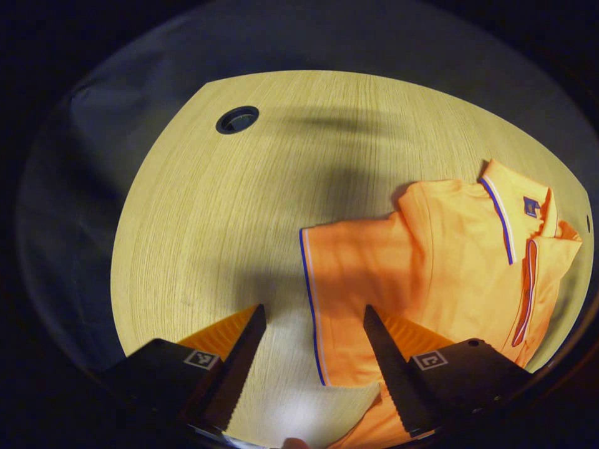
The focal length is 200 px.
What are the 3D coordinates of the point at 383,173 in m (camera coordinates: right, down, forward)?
(0.075, -0.054, 0.165)

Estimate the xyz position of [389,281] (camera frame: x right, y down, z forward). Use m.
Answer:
(0.071, 0.052, 0.141)

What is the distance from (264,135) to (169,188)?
0.132 metres

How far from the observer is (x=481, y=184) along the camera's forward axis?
13.8 cm

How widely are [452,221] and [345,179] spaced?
0.108 meters

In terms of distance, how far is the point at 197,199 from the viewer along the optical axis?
187mm

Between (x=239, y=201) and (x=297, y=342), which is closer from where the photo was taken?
(x=297, y=342)

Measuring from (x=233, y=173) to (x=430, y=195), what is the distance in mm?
190

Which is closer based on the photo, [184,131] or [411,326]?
[411,326]

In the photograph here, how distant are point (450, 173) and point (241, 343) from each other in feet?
0.780

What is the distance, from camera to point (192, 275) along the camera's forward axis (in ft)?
0.545

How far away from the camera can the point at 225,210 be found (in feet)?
0.585

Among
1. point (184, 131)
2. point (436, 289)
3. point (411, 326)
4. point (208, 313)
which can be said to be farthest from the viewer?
point (184, 131)

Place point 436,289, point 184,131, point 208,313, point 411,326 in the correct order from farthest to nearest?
point 184,131, point 208,313, point 436,289, point 411,326

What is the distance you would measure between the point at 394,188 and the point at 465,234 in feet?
0.279

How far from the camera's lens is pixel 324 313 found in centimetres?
14.2

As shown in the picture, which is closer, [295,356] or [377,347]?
[377,347]

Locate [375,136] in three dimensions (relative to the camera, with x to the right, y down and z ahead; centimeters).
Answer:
(7.7, -10.5, 17.7)

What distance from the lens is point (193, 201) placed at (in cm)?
18.7

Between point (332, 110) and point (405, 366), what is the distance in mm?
265

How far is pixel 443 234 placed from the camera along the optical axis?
0.461 ft

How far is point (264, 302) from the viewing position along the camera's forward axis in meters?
0.152

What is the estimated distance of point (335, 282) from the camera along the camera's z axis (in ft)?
0.486
